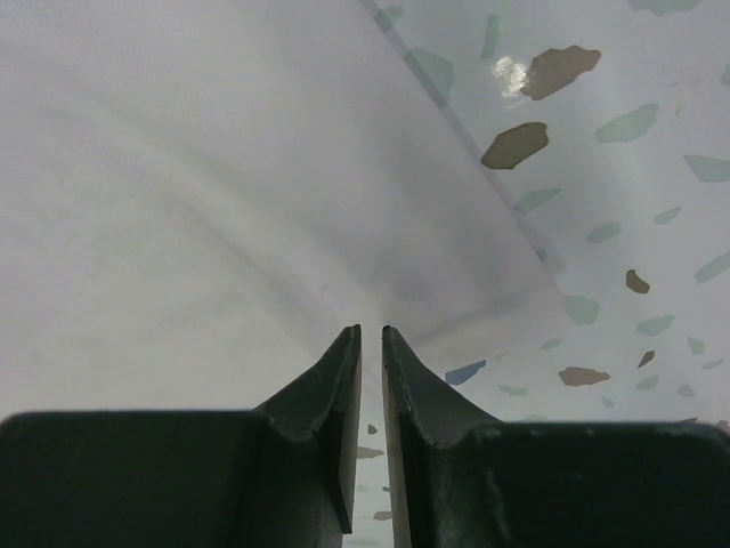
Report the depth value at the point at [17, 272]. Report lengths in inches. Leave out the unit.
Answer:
6.8
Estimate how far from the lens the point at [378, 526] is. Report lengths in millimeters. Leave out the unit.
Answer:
299
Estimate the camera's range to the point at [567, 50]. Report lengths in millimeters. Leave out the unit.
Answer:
119
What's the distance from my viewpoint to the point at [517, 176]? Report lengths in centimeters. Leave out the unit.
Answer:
14.2
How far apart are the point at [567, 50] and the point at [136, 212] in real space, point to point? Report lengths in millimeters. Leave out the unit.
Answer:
144
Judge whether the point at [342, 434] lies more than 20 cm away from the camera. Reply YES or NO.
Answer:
NO
